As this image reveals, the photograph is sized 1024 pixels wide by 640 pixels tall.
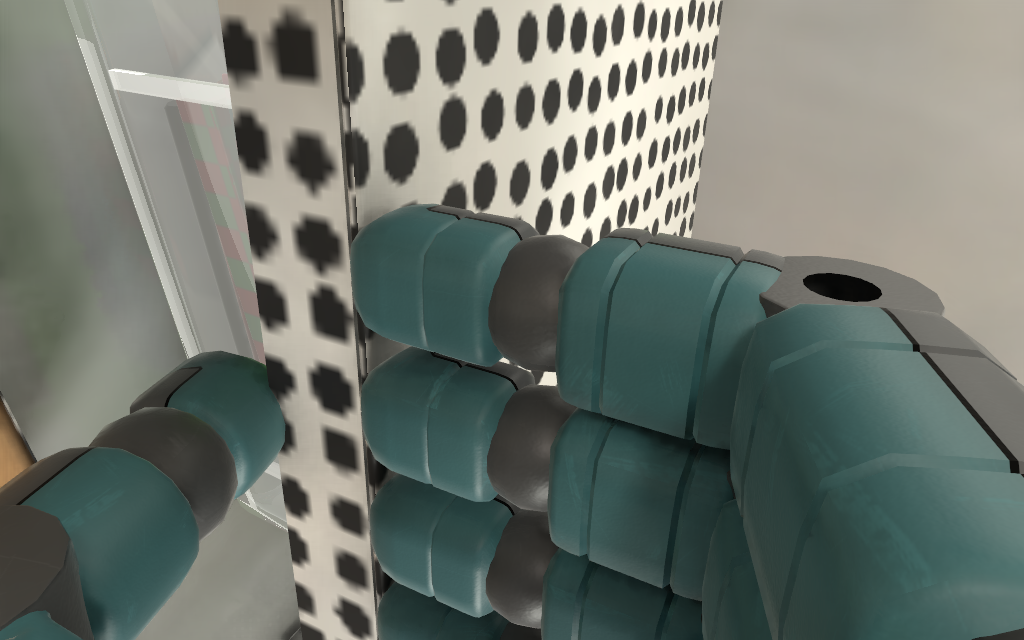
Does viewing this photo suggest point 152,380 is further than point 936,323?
Yes

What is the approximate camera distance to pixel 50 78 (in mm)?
244

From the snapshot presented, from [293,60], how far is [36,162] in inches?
6.73

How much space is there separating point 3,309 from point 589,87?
0.206 metres

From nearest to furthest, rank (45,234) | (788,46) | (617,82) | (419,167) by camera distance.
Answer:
(419,167) → (617,82) → (45,234) → (788,46)

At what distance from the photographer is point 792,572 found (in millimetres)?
68

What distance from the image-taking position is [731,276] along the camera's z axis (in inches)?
3.94

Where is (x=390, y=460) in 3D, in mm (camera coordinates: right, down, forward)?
(-23, 26, 139)

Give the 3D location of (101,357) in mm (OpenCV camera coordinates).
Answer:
(-157, 14, 283)

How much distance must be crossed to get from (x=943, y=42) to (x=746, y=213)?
18.9cm

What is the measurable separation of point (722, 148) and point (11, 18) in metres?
0.516

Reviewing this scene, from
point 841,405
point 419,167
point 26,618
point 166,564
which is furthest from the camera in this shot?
point 419,167

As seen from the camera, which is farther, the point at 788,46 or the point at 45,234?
the point at 788,46

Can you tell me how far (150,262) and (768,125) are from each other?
479mm

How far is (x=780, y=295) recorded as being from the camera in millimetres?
96

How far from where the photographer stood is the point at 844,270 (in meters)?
0.104

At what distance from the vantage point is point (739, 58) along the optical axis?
58.0 cm

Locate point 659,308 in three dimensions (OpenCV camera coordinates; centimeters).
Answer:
(2.0, -0.2, 9.9)

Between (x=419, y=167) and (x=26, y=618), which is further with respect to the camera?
(x=419, y=167)

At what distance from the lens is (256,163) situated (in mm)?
139

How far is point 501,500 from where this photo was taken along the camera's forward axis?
0.147 m

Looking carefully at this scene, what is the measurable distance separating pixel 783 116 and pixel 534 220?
45.7cm

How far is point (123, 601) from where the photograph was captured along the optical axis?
11.5 centimetres
